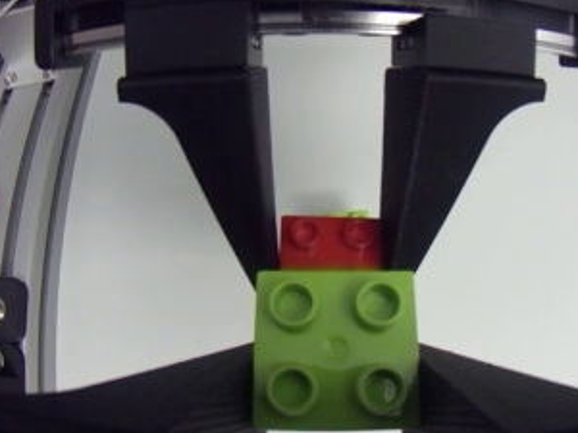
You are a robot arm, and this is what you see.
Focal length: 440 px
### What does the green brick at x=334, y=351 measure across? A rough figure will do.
3 cm

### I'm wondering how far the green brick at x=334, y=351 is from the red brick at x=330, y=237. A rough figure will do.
5 cm

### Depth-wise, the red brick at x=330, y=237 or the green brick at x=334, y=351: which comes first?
the green brick

